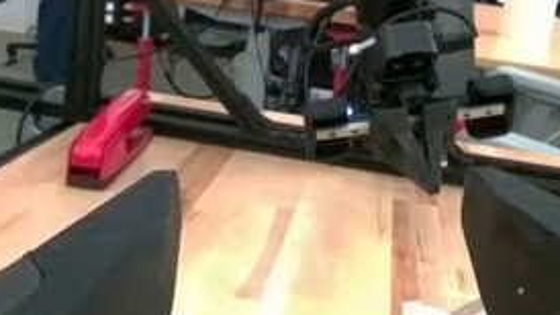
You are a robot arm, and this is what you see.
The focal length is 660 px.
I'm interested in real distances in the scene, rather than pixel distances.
[request] Measure the straight-line distance from pixel column 409, row 9 to pixel column 346, row 226.
[reply] about 20.8cm
[request] Measure the straight-line distance from pixel column 391, row 52 to pixel column 548, row 305.
[reply] about 46.4cm
[request] Measure the straight-line distance from pixel column 133, row 174 to pixel column 97, row 189.
[reply] about 5.5cm
[request] Which object has the greater depth, pixel column 133, row 174 or pixel column 409, row 9?
[reply] pixel column 133, row 174
[request] depth of pixel column 346, row 226
[reply] about 63.2cm
[request] Is pixel column 97, row 189 further away from the camera than pixel column 391, row 52?
[reply] yes
